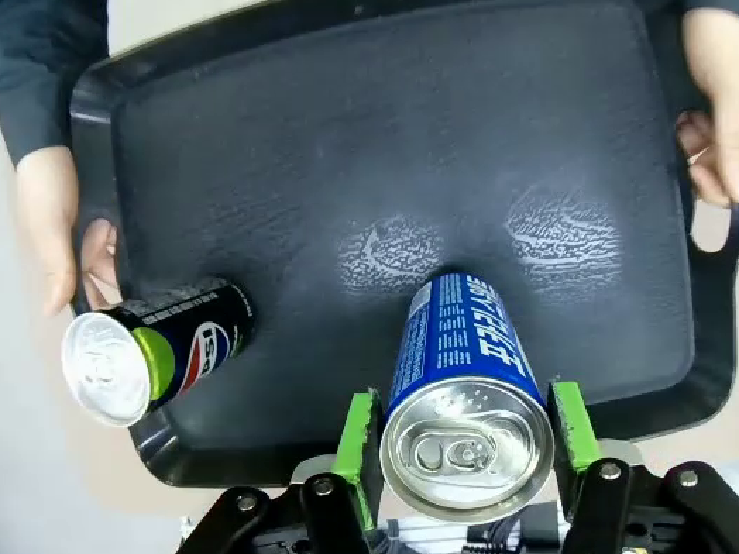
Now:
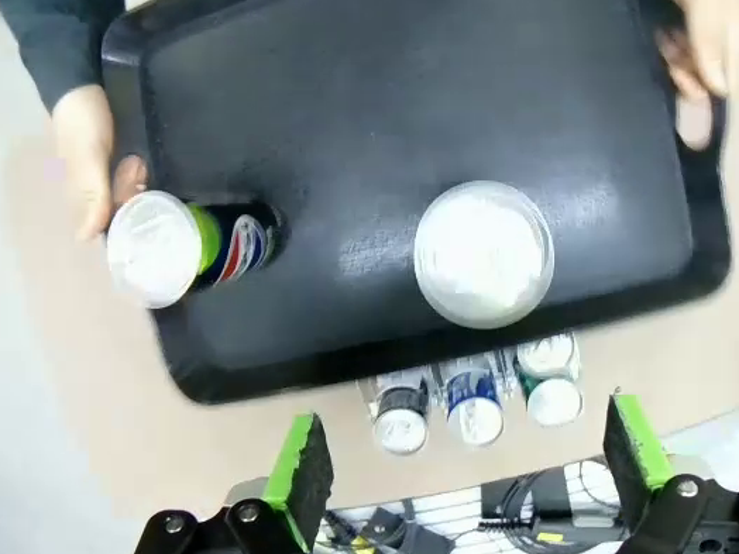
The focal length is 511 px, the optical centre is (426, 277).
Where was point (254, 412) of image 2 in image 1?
hidden
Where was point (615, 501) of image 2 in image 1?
hidden
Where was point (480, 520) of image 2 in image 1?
[464, 544]
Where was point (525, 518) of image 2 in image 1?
[511, 545]
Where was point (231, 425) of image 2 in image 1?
hidden
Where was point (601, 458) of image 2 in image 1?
hidden
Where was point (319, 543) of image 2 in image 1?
hidden
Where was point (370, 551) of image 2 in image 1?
out of view
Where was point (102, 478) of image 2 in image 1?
[80, 464]
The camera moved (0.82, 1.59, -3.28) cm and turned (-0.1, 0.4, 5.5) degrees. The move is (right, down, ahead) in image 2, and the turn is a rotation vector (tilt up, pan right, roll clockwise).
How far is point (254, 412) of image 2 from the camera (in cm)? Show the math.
In image 1: hidden, so can't triangulate
Depth by eye ≈ 60.7 cm
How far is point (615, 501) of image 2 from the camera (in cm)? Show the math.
In image 1: hidden, so can't triangulate
Depth by eye ≈ 77.0 cm
